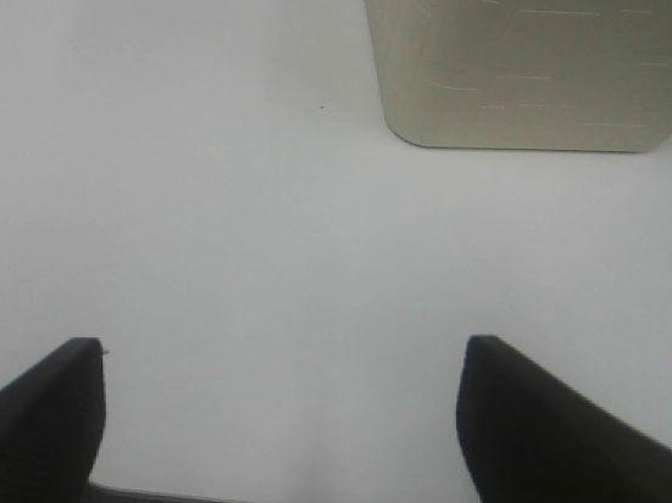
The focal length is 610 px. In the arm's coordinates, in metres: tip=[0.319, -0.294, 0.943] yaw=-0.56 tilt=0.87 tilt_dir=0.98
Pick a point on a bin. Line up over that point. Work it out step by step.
Bin: at (514, 61)
Spot straight below the gripper: (259, 489)
Gap right in the image ~ 0.148 m
Gap up in the image ~ 0.229 m
Image right, in the arm's axes = (cos(yaw), sin(yaw)) = (cos(-0.56), sin(-0.56)) = (0.847, -0.531)
Image up, in the arm's axes = (-sin(yaw), cos(yaw)) = (0.531, 0.847)
Move = gap right * image right + gap up * image up = 0.148 * (0.847, -0.531) + 0.229 * (0.531, 0.847) = (0.247, 0.115) m
Goal = tip + move = (0.319, -0.294) + (0.247, 0.115) = (0.566, -0.179) m
Length of the move = sqrt(0.247**2 + 0.115**2) = 0.272 m
Lined up before moving (within 0.02 m)? 0.272 >= 0.02, so no
